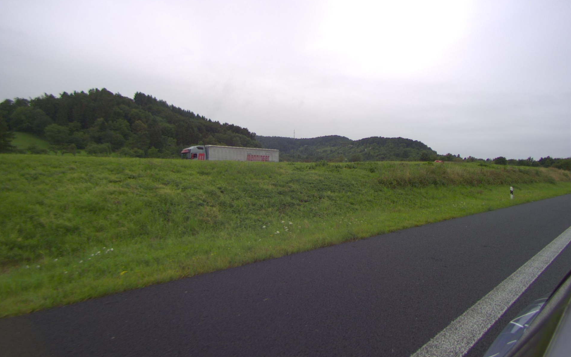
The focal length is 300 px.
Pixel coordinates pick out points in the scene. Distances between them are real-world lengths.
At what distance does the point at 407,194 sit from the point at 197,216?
42.1ft

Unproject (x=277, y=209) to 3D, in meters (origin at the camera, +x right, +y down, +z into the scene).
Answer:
(-0.30, 1.08, 10.67)

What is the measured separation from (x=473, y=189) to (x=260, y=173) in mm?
17717

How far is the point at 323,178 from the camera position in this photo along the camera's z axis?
1535 centimetres

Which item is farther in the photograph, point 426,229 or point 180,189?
point 180,189

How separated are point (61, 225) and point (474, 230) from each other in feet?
34.1

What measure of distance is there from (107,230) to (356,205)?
30.7ft

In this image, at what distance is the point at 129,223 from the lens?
7.32 meters

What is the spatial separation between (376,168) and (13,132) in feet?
261

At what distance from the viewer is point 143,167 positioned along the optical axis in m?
12.8

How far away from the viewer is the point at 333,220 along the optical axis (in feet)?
32.4

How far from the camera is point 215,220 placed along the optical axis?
8.43 metres

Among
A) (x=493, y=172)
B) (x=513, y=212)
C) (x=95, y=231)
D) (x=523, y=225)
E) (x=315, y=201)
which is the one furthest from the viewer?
(x=493, y=172)

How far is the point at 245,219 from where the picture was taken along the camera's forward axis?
912 cm

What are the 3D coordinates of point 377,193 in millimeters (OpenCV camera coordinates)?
(4708, 760, 15241)

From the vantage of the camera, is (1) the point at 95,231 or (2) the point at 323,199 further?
(2) the point at 323,199

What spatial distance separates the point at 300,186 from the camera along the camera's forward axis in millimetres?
13241

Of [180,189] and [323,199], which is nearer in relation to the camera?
[180,189]

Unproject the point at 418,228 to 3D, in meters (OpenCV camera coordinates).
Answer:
(3.85, 1.39, 8.67)

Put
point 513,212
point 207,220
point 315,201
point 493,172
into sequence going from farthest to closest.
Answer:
point 493,172 → point 513,212 → point 315,201 → point 207,220

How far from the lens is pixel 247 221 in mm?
8860

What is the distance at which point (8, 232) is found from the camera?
604 centimetres

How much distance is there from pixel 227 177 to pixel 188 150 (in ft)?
91.2
